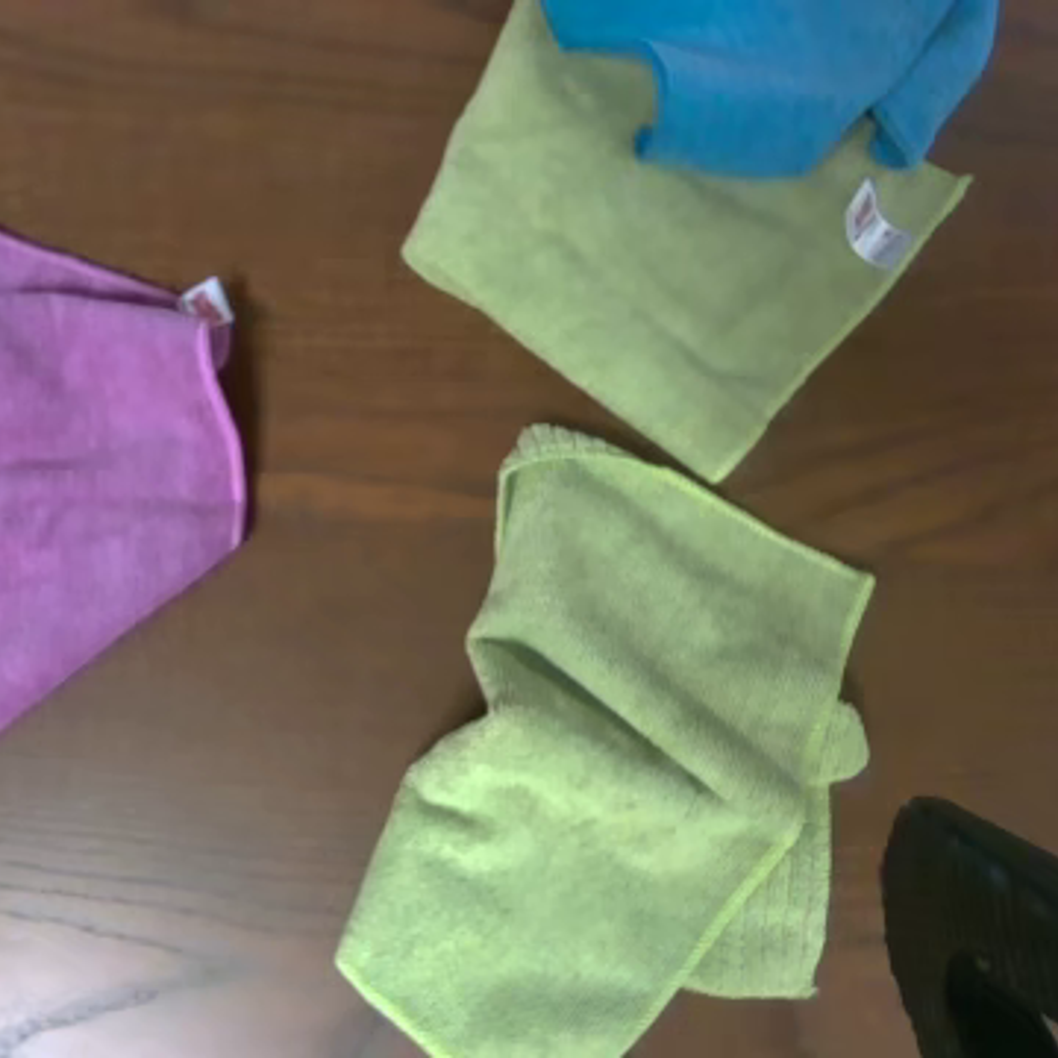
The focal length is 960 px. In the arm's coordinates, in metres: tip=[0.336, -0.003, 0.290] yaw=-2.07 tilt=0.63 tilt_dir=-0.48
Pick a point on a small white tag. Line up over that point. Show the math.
Small white tag: pixel (877, 239)
Spot straight below the gripper: (424, 759)
Offset right in the picture ~ 0.197 m
Offset up in the picture ~ 0.220 m
Picture right, in the arm's axes = (cos(yaw), sin(yaw)) = (cos(-2.07), sin(-2.07)) = (-0.479, -0.878)
Picture up, in the arm's axes = (-sin(yaw), cos(yaw)) = (0.878, -0.479)
Move = offset right * picture right + offset up * picture up = 0.197 * (-0.479, -0.878) + 0.220 * (0.878, -0.479) = (0.099, -0.278) m
New position = tip + move = (0.336, -0.003) + (0.099, -0.278) = (0.435, -0.281) m
Length of the move = sqrt(0.099**2 + (-0.278)**2) = 0.295 m
Lined up already (within 0.02 m)? 0.295 >= 0.02, so no
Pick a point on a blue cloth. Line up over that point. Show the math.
Blue cloth: pixel (774, 69)
Spot straight below the gripper: (424, 759)
Offset right in the picture ~ 0.140 m
Offset up in the picture ~ 0.271 m
Picture right, in the arm's axes = (cos(yaw), sin(yaw)) = (cos(-2.07), sin(-2.07)) = (-0.479, -0.878)
Picture up, in the arm's axes = (-sin(yaw), cos(yaw)) = (0.878, -0.479)
Move = offset right * picture right + offset up * picture up = 0.140 * (-0.479, -0.878) + 0.271 * (0.878, -0.479) = (0.171, -0.253) m
New position = tip + move = (0.336, -0.003) + (0.171, -0.253) = (0.507, -0.256) m
Length of the move = sqrt(0.171**2 + (-0.253)**2) = 0.305 m
Lined up already (within 0.02 m)? 0.305 >= 0.02, so no
